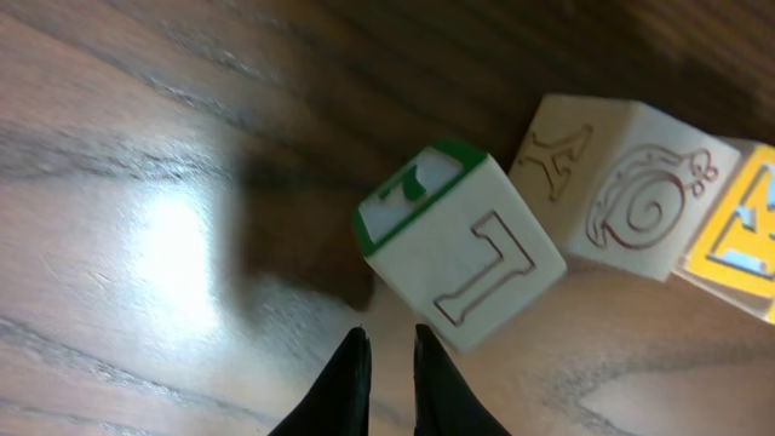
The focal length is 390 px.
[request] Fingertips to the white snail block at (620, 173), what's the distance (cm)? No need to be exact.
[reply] 7
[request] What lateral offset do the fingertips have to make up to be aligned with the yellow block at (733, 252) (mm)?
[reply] 76 right
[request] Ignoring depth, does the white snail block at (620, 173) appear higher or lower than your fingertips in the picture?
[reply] higher
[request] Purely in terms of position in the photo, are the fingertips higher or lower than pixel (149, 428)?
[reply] higher
